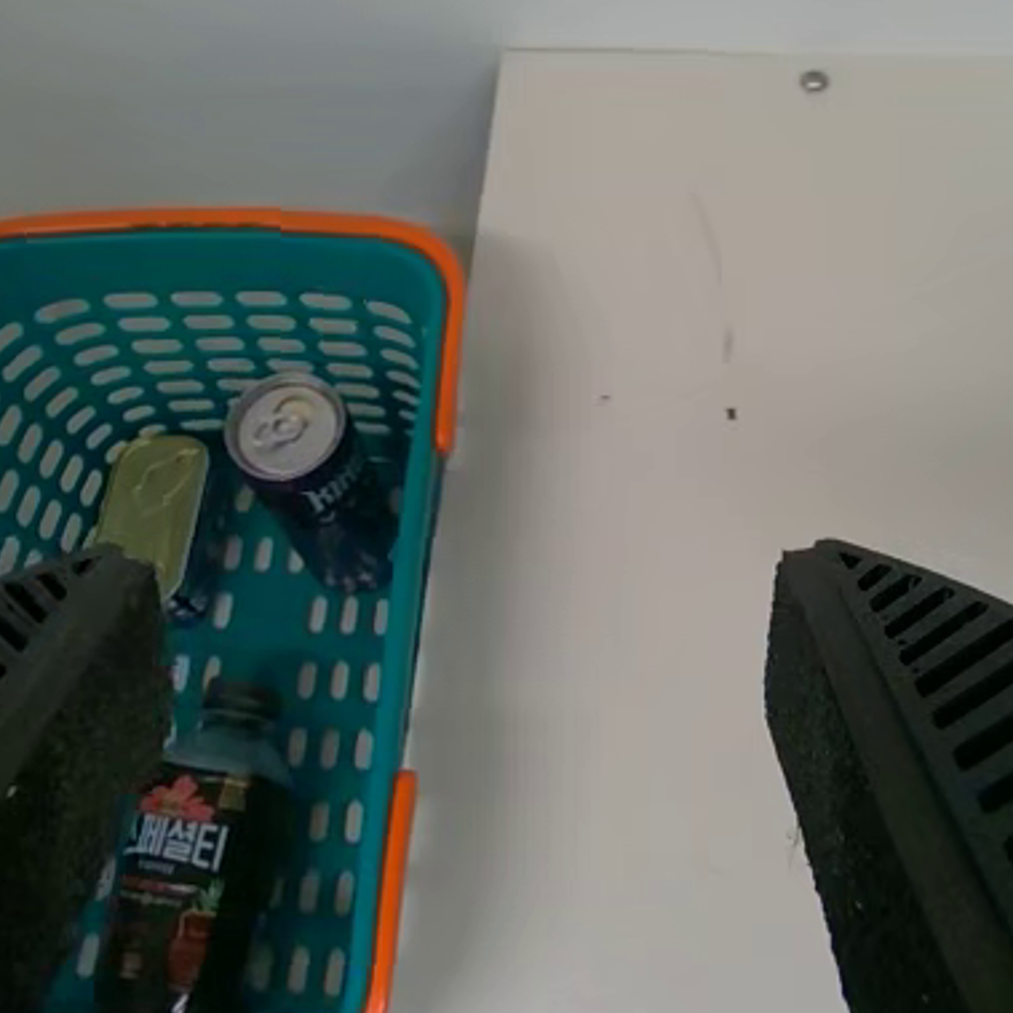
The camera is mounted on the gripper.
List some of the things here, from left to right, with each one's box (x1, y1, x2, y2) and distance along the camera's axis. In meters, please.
1. dark blue can: [96, 433, 238, 623], 0.576 m
2. dark blue can: [225, 372, 398, 593], 0.470 m

